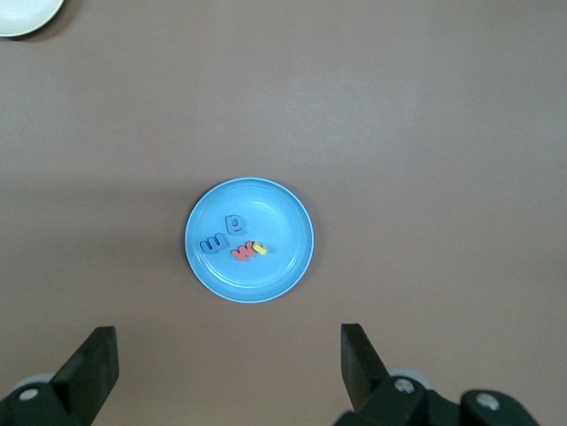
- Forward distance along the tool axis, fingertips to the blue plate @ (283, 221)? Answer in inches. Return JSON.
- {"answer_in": 17.1}
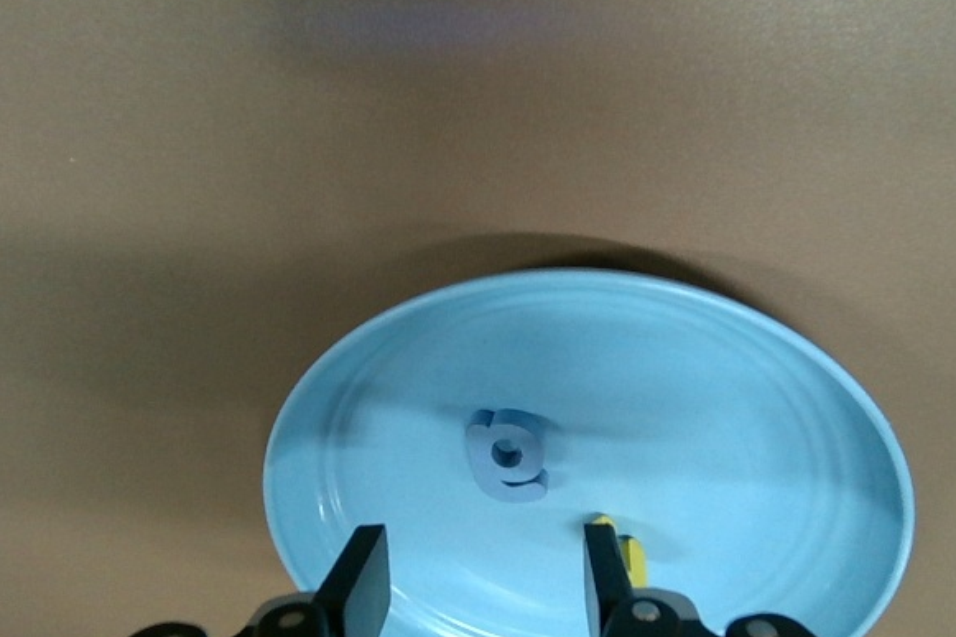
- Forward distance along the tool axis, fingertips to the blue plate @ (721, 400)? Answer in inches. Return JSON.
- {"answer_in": 1.1}
